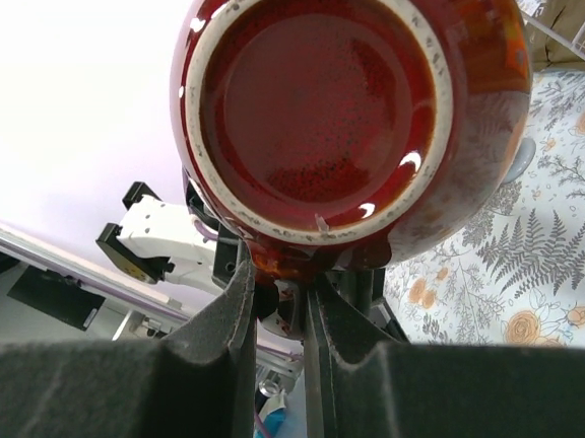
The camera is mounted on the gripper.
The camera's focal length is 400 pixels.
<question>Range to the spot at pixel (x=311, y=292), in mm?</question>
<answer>It's about 112 mm away.</answer>
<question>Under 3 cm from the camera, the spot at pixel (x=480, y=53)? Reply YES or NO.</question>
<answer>NO</answer>
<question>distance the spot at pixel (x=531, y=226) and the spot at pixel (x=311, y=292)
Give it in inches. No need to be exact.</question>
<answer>About 16 in, straight-line.</answer>
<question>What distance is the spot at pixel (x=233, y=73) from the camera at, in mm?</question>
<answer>The camera is 83 mm from the spot at pixel (x=233, y=73).</answer>
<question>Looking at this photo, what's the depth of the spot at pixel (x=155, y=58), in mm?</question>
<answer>About 761 mm.</answer>
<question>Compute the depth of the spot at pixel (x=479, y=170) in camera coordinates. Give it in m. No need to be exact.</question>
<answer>Around 0.09 m.</answer>
